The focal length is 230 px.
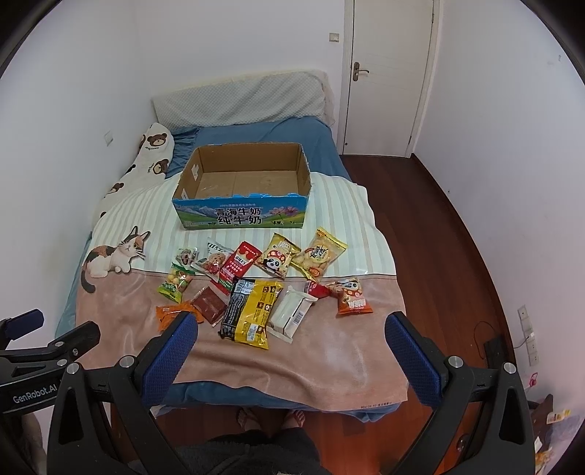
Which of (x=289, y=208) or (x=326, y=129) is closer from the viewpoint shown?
(x=289, y=208)

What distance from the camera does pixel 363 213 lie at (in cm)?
63.0

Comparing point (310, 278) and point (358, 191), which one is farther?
point (358, 191)

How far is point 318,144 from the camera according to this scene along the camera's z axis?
1544 mm

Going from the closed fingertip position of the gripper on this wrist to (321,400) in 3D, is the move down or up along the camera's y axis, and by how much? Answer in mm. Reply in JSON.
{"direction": "down", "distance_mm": 249}

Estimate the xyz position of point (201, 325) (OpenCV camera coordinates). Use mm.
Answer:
(-198, 170, 450)

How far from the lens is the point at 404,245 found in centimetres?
143.8

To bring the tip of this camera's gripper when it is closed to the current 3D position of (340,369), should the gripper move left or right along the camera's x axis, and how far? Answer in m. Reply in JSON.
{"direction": "right", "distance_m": 0.092}

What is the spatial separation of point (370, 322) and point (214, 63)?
6.747 ft

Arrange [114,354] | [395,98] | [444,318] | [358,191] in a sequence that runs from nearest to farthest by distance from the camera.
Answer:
[114,354]
[358,191]
[444,318]
[395,98]

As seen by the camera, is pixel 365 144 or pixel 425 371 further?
pixel 365 144

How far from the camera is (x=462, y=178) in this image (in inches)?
55.34

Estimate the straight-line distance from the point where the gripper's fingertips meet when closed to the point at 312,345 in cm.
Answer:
33.7

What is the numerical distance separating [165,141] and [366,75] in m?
1.714

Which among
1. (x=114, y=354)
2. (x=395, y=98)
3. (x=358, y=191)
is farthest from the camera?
(x=395, y=98)

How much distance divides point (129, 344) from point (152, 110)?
6.918 ft

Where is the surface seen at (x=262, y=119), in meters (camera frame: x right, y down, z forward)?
(-0.261, -1.126, 1.759)

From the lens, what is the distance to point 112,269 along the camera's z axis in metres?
0.490

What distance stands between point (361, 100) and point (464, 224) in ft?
4.602

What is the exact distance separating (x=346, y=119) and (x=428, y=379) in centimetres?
223.2

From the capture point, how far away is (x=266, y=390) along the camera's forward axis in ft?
1.214

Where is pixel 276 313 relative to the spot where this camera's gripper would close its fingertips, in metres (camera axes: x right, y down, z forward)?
(-0.033, 0.098, 0.322)

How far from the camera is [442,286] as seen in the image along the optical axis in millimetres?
1241

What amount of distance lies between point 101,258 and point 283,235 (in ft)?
1.825

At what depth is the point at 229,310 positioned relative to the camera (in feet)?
1.477

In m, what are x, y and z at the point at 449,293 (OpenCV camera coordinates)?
(1.031, 0.299, 1.209)

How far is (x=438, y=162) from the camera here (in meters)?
1.713
